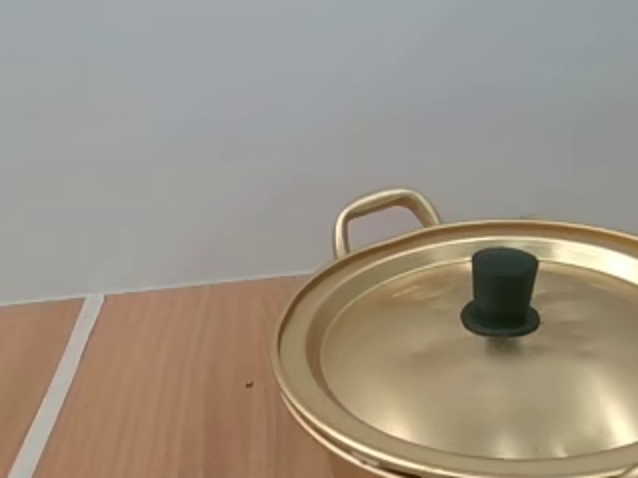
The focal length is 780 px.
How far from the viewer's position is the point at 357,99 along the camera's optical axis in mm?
453

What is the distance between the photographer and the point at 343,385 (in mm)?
269

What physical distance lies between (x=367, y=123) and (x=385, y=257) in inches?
5.48

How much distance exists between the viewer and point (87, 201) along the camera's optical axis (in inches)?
18.77

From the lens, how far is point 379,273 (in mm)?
335

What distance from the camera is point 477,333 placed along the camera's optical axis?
0.274 meters

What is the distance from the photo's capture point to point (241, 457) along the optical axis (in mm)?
344

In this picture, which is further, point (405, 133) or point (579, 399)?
point (405, 133)

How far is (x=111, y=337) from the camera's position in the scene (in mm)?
454

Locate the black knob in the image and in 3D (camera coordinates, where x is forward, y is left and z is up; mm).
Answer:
[503,289], at (267, -63, -17)

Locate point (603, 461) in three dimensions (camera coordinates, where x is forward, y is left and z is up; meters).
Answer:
(0.212, -0.079, -0.062)

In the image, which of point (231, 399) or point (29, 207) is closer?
point (231, 399)

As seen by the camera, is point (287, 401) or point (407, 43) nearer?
point (287, 401)

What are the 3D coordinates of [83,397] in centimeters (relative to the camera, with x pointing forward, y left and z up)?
(40.0, 12.5, -8.3)

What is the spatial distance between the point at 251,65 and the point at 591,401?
0.914 feet

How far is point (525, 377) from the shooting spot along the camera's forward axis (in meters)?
0.253

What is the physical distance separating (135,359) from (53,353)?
5.5 cm

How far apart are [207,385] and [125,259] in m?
0.133
